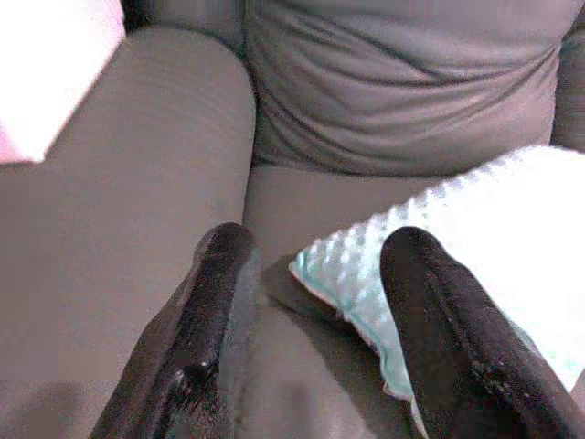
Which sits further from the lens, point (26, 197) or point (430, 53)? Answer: point (430, 53)
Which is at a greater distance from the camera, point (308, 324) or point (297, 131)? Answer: point (297, 131)
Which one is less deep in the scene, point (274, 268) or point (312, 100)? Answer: point (274, 268)
